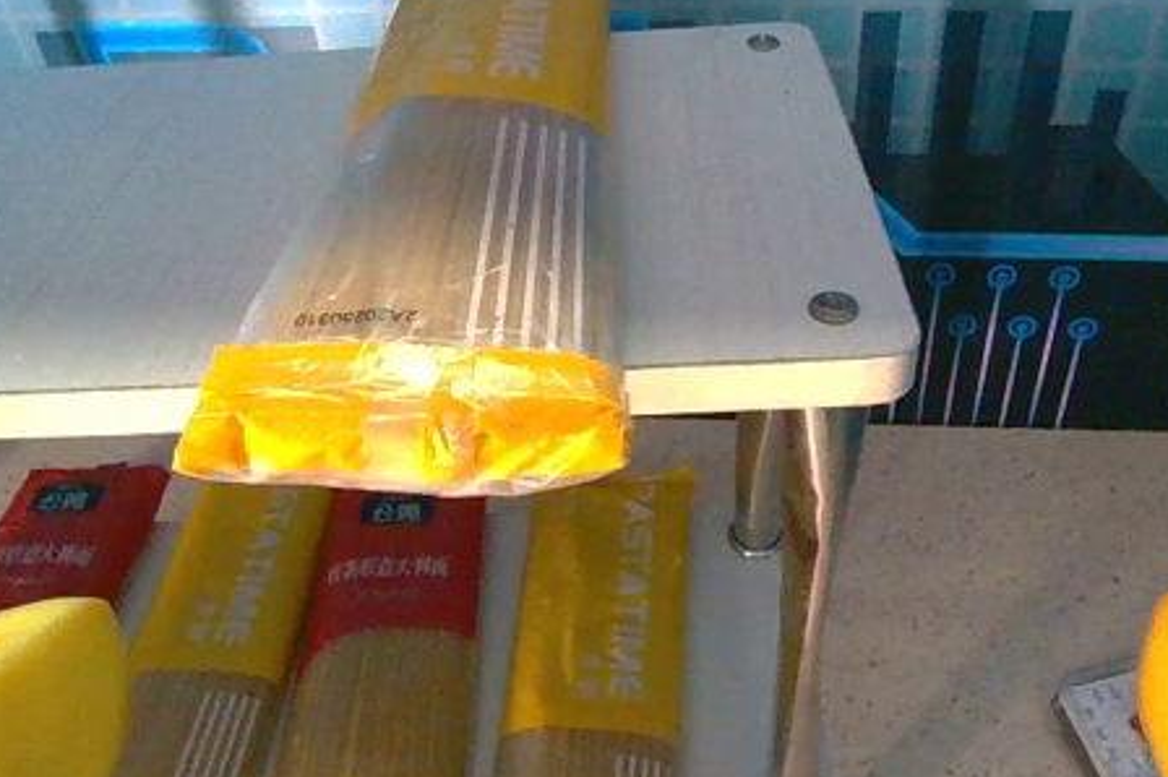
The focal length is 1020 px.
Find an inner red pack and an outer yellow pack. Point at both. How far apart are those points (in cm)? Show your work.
Inner red pack: pixel (381, 655), depth ≈ 47.2 cm
Outer yellow pack: pixel (590, 655), depth ≈ 46.5 cm
Gap across the image ≈ 9.7 cm
Depth gap = 47.2 - 46.5 = 0.7 cm
Straight-line distance = √(gap across the image² + depth gap²) = √(9.7² + 0.7²) = 9.7 cm
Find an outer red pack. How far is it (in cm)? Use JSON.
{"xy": [50, 535], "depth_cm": 54.0}
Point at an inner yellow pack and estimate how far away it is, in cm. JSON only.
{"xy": [248, 603], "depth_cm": 50.1}
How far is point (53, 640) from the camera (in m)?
0.083
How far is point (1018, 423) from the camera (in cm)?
68.9
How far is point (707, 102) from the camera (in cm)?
34.8
